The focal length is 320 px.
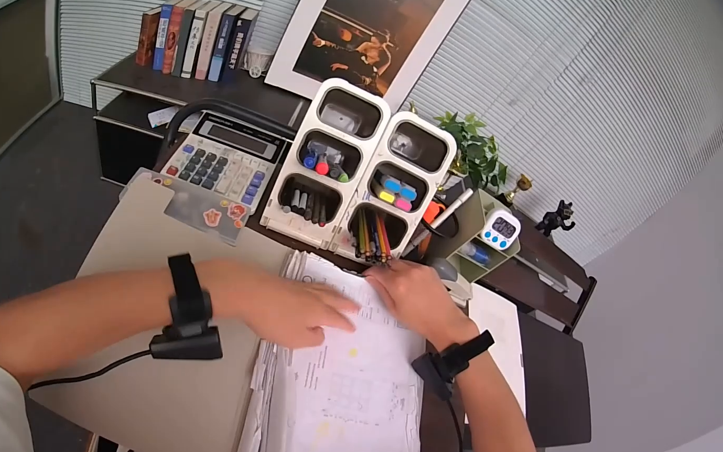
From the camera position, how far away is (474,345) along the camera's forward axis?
0.355 metres

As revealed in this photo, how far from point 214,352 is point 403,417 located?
249mm

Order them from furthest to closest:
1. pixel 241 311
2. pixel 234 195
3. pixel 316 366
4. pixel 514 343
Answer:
pixel 514 343 → pixel 234 195 → pixel 316 366 → pixel 241 311

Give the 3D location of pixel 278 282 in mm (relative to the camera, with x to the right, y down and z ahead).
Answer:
(-79, 53, 298)

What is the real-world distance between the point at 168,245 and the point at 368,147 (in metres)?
0.279

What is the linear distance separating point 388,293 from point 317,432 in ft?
0.634

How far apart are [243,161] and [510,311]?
68.4 cm

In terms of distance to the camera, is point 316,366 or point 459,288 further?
point 459,288

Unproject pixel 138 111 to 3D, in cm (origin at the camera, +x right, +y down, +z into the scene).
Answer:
(-75.9, -44.2, 89.1)

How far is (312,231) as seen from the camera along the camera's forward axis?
44.8 cm

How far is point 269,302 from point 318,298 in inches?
2.87

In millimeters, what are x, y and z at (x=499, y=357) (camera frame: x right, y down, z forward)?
(324, 284, 643)

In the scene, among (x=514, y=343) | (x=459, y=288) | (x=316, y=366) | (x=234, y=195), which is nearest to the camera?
(x=316, y=366)

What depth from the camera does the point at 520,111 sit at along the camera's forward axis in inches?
45.61

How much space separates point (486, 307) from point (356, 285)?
0.426 metres

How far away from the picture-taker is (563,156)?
1.254 meters

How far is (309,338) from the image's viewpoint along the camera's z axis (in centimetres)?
30.6

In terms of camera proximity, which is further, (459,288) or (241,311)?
(459,288)

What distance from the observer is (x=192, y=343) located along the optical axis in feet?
0.806

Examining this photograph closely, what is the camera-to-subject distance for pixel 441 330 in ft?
1.203

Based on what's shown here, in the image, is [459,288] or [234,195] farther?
[459,288]

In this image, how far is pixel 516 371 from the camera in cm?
63.1

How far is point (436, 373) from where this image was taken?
378 mm
